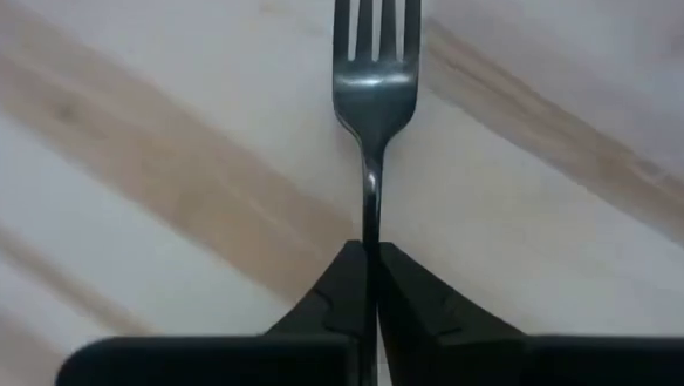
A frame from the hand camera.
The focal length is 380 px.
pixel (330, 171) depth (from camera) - 135 mm.
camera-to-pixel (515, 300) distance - 133 mm.
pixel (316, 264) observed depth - 136 mm.
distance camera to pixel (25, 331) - 142 mm.
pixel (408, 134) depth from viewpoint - 134 mm.
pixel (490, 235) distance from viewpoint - 133 mm.
